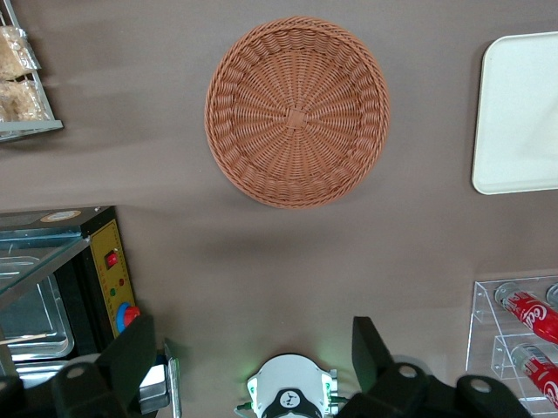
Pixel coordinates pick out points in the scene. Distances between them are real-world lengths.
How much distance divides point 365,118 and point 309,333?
455 millimetres

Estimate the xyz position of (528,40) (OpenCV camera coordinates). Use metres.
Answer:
(0.405, -0.283, 0.552)

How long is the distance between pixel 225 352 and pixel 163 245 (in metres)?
0.28

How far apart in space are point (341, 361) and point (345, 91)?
56.4 cm

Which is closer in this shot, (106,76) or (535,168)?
(106,76)

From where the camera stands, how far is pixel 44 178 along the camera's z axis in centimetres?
61.7

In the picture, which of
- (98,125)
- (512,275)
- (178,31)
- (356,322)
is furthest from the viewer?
(512,275)

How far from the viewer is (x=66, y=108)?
1.905ft

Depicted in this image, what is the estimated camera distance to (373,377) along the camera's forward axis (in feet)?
0.38

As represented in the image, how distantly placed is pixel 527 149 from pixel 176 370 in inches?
31.25

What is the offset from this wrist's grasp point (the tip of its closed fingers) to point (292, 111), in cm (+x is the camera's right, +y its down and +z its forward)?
(3.1, -22.6, 40.7)

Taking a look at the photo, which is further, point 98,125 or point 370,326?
point 98,125

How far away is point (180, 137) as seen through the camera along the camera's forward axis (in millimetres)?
597

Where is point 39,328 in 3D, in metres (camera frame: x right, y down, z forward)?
(-0.431, 0.206, 0.599)

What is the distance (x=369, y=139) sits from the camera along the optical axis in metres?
0.56

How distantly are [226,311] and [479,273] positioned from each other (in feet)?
1.72

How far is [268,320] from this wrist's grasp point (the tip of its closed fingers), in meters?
0.58

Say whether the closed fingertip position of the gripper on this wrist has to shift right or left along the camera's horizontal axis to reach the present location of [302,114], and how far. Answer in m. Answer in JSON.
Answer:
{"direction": "right", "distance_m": 0.049}

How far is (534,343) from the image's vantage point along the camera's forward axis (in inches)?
27.07

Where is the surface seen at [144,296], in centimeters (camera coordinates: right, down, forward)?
(-28.2, 17.1, 69.3)

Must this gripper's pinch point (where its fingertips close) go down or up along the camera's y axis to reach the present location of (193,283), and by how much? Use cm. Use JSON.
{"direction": "down", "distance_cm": 9.0}

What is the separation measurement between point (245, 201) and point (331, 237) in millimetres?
180

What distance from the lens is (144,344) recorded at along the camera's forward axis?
0.454 feet

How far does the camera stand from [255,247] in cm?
66.3

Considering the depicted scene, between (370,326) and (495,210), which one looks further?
(495,210)

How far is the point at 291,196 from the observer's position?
1.938 ft

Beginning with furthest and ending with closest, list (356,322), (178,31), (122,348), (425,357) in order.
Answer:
(425,357)
(178,31)
(356,322)
(122,348)
